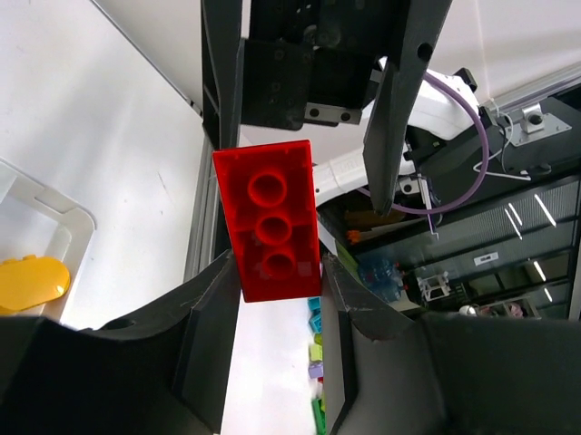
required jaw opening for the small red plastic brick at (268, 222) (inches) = 1.3
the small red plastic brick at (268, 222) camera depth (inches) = 5.1
